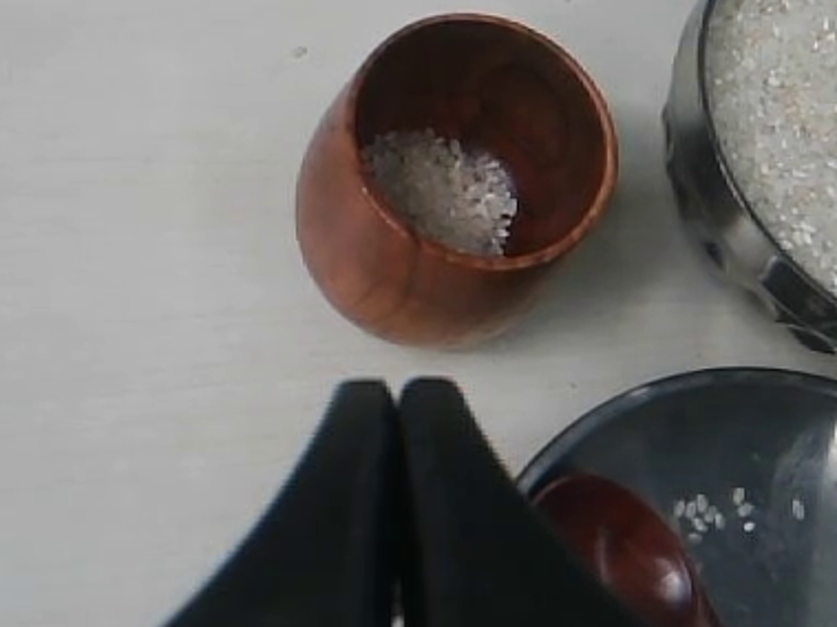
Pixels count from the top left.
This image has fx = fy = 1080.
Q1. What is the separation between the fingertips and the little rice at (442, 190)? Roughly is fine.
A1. 19 cm.

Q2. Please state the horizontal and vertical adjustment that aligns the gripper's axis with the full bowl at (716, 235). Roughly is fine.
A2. Right: 9 cm, then down: 5 cm.

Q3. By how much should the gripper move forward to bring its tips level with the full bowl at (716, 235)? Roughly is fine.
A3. 17 cm.

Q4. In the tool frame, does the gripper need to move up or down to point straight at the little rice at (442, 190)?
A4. Down.

